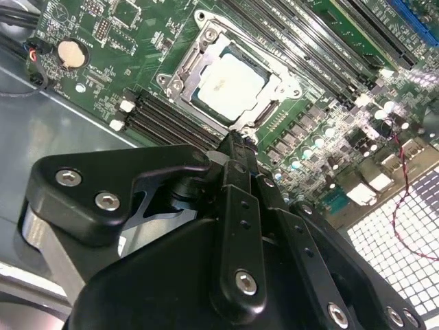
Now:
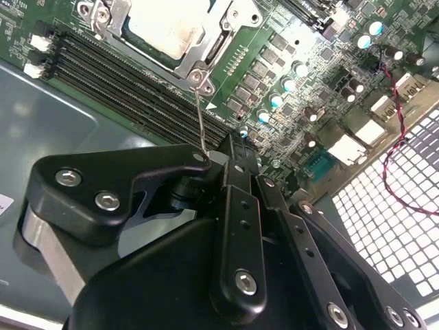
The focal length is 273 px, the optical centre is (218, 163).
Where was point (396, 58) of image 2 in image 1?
[403, 127]
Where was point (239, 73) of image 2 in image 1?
[279, 130]
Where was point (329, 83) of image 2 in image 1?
[349, 140]
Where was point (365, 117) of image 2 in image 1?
[375, 167]
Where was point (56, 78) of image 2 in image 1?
[130, 128]
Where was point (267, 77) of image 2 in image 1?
[300, 134]
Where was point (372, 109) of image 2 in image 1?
[382, 163]
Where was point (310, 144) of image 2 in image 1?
[331, 186]
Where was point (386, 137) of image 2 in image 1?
[393, 186]
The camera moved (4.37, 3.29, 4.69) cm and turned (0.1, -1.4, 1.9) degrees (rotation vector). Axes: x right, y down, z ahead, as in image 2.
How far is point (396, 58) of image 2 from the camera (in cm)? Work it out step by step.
Same point in image 1: (403, 127)
Lens distortion: small
Corrected for the turn = (403, 127) rotated by (-0.1, 1.4, -1.9) degrees = (412, 121)
Shift in y = 121 - 58 = 63 px
Pixels from centre = 121 - 163 = -42 px
Depth = (focal length * move down - pixels from centre * move ahead) / shift = (273 * 3.29 - (-42) * 4.69) / 63 = (898.17 - (-196.98)) / 63 = 1095.15 / 63 = 17.4 cm
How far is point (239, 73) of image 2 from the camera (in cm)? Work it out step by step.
Same point in image 1: (279, 130)
Lens distortion: small
Corrected for the turn = (279, 130) rotated by (-0.1, 1.4, -1.9) degrees = (285, 128)
Shift in y = 128 - 73 = 55 px
Pixels from centre = 128 - 163 = -35 px
Depth = (focal length * move down - pixels from centre * move ahead) / shift = (273 * 3.29 - (-35) * 4.69) / 55 = (898.17 - (-164.15)) / 55 = 1062.32 / 55 = 19.3 cm
